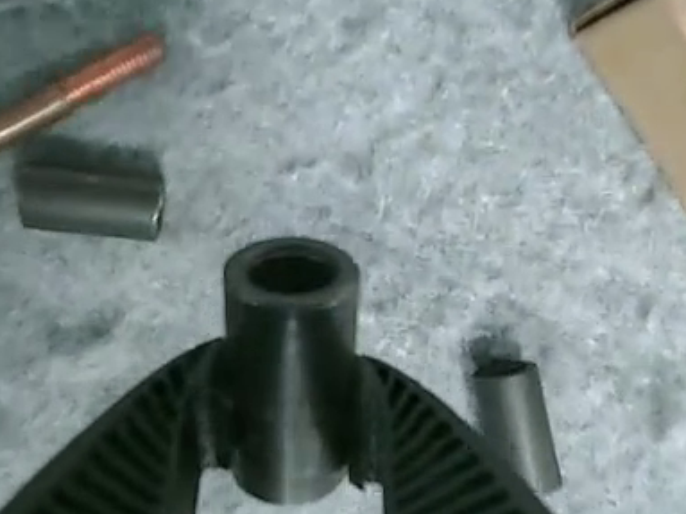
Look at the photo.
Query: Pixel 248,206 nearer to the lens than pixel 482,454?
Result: No.
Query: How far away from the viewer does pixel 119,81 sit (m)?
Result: 0.208 m.
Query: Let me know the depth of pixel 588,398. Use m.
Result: 0.232 m.
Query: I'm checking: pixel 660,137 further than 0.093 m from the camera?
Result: Yes.
